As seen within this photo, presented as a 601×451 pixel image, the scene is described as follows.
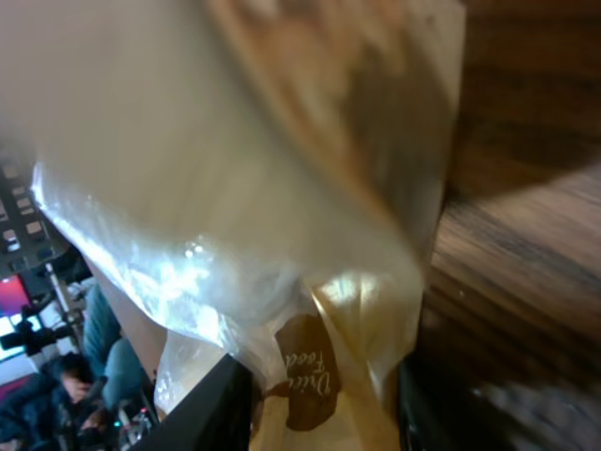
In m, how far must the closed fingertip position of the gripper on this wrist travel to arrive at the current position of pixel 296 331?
0.020

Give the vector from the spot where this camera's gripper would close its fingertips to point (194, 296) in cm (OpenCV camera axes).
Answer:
(-3.3, -1.8, 0.3)

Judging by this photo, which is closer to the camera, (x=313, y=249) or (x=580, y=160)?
(x=580, y=160)

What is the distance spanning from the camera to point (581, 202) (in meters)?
0.053

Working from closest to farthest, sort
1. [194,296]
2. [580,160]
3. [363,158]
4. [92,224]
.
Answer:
[580,160] < [363,158] < [194,296] < [92,224]

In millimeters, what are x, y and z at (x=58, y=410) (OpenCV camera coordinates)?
(-1029, 789, 1822)

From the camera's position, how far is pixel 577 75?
0.159ft

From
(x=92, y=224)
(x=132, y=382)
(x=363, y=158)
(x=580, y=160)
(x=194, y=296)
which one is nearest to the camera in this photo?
(x=580, y=160)

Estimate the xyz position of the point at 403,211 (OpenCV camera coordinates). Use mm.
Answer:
(19, -3, 74)

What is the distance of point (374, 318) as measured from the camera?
81 mm

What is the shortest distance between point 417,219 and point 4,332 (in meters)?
3.173

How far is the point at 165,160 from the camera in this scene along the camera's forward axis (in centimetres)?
9.9

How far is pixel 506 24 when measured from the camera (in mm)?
53

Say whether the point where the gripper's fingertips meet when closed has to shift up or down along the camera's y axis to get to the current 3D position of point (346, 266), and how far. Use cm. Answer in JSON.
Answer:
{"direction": "up", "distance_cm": 2.6}

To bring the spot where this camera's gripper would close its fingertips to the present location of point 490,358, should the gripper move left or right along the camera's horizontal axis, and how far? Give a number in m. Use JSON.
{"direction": "right", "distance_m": 0.027}

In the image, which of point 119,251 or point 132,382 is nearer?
point 119,251

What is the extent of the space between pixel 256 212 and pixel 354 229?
22 mm

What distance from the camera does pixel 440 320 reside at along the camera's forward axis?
8.0 centimetres

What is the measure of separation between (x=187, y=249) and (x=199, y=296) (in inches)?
0.45

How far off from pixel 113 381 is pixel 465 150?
1.818 meters

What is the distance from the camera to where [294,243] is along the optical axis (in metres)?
0.083

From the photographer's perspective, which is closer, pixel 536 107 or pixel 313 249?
pixel 536 107

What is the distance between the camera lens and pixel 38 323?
7.044 feet

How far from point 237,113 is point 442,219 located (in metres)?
0.047

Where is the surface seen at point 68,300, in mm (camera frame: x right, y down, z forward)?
(-1335, 431, 2462)

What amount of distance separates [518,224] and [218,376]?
60 mm

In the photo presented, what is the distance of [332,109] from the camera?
0.075 m
